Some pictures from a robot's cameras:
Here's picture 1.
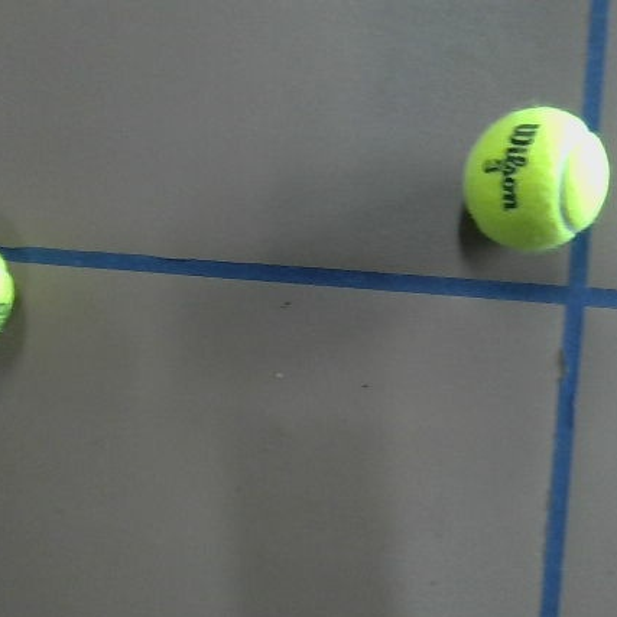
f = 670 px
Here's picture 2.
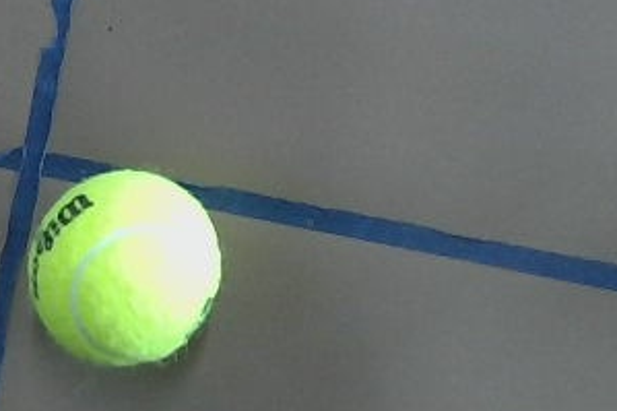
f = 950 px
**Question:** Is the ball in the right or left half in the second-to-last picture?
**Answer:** right

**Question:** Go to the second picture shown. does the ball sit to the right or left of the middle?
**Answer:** left

